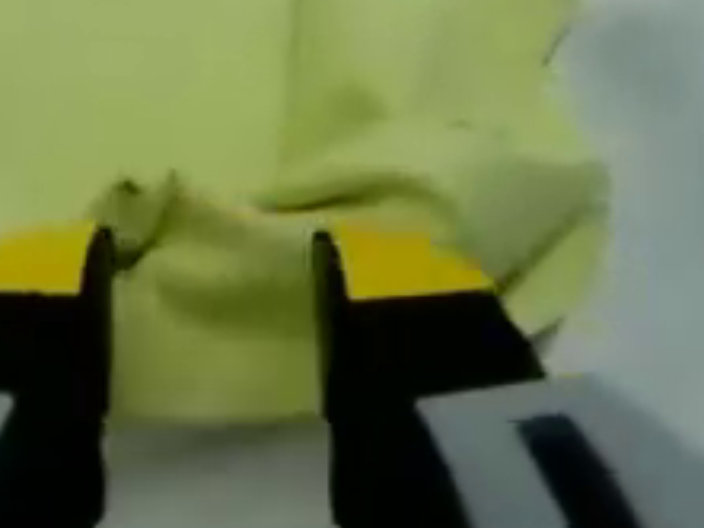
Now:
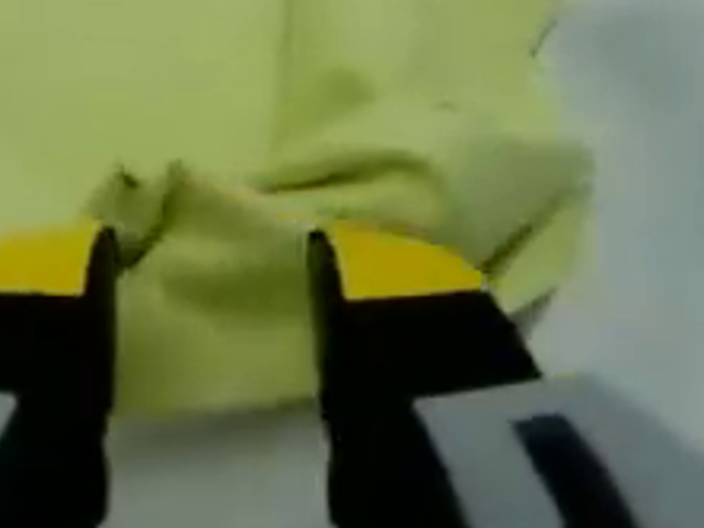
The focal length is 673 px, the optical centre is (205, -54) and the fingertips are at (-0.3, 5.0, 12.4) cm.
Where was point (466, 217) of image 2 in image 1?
[478, 241]
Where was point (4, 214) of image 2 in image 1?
[0, 219]
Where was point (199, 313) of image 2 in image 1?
[199, 325]
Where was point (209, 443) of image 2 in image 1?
[210, 458]
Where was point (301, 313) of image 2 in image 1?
[305, 325]
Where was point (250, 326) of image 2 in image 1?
[252, 338]
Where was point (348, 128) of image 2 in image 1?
[358, 148]
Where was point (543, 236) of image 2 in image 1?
[556, 256]
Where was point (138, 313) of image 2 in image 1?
[134, 318]
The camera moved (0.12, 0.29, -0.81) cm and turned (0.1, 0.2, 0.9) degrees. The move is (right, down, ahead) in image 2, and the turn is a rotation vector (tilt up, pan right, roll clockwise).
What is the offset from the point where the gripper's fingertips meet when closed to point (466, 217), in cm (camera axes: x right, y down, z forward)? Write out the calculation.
In image 1: (478, 241)
Lens distortion: too large to triangulate
Depth ~ 16.4 cm
Right of the camera ~ 7.2 cm
Down from the camera ~ 7.5 cm
From the fingertips = (right, down, depth) - fingertips = (7.2, 7.5, 16.4) - (-0.3, 5.0, 12.4) = (7.5, 2.5, 4.0) cm
Would the fingertips close on that exact spot? no
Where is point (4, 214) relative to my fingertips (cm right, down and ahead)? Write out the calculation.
In image 1: (0, 219)
Lens distortion: too large to triangulate
Depth ~ 15.1 cm
Right of the camera ~ -4.9 cm
Down from the camera ~ 6.6 cm
From the fingertips = (right, down, depth) - fingertips = (-4.9, 6.6, 15.1) - (-0.3, 5.0, 12.4) = (-4.6, 1.6, 2.7) cm
Would the fingertips close on that exact spot? no
